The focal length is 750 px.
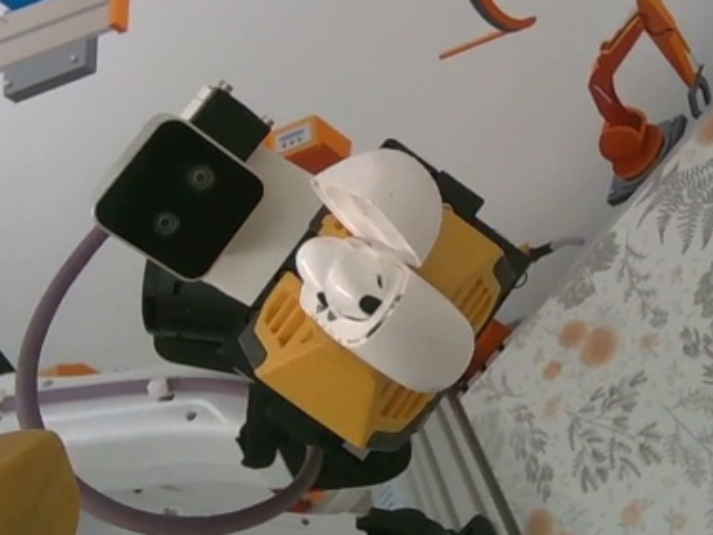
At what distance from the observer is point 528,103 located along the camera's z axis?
73.5cm

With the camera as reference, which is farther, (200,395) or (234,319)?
(200,395)

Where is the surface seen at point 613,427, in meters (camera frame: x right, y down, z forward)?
(0.207, 0.129, 0.596)

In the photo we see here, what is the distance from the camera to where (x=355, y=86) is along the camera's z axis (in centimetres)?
70.2

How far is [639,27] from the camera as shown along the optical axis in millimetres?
718

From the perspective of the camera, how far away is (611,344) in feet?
2.112

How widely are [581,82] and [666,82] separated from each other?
0.330 feet

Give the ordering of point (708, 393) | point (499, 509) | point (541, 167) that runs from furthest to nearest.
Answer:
point (541, 167), point (499, 509), point (708, 393)

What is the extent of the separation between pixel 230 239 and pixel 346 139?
1.588ft

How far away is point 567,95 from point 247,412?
51.3cm

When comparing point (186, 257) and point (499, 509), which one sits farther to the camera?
point (499, 509)

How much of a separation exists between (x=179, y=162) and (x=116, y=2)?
1.527 feet

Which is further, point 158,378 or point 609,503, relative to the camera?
point 609,503

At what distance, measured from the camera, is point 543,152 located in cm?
76.2

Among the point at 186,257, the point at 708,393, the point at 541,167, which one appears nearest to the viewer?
the point at 186,257

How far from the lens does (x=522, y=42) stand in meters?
0.707

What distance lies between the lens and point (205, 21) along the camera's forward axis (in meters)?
0.657

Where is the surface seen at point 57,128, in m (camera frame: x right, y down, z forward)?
(-0.260, -0.124, 0.680)

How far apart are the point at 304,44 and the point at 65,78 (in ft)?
0.677

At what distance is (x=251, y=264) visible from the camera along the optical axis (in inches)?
10.31

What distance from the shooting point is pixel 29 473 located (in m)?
0.093

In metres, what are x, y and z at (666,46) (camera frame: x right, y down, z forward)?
(0.323, -0.230, 0.731)

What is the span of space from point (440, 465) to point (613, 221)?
29.8cm
